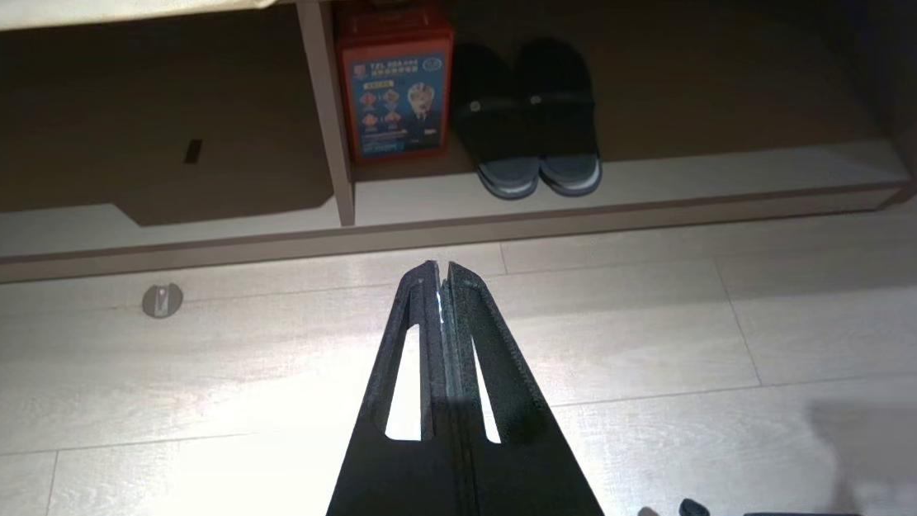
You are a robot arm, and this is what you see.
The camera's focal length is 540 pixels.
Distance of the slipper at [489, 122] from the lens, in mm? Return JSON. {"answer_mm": 756}
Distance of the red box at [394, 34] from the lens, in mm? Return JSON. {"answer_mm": 618}
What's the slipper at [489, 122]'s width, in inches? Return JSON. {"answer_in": 3.8}
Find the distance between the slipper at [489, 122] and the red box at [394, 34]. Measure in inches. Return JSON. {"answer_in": 7.9}
